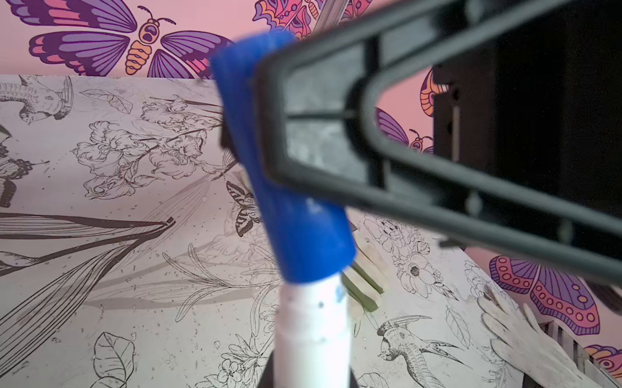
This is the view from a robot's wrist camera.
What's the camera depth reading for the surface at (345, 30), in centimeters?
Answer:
3.8
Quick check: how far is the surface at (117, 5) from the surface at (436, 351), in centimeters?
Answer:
62.5
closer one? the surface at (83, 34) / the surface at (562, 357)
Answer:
surface at (83, 34)
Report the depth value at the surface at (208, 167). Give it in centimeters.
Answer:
43.1
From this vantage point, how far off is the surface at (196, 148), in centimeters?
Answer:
44.8
